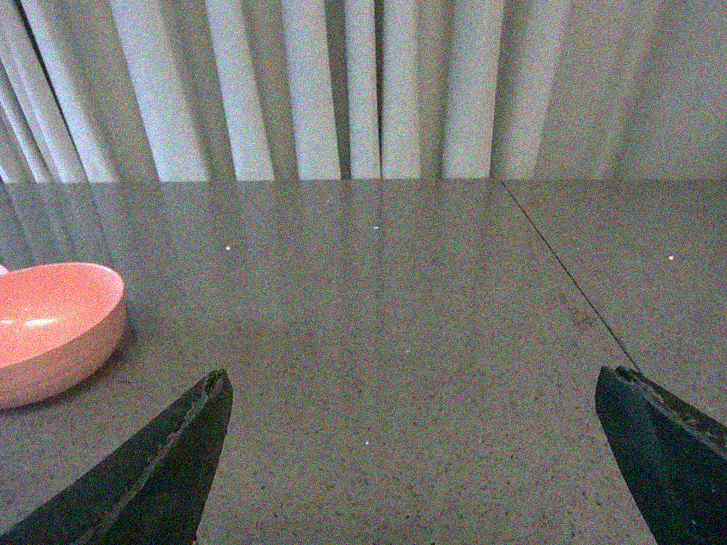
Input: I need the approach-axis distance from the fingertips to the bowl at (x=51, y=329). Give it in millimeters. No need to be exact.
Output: 217
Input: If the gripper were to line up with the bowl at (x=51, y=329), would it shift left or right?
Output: left
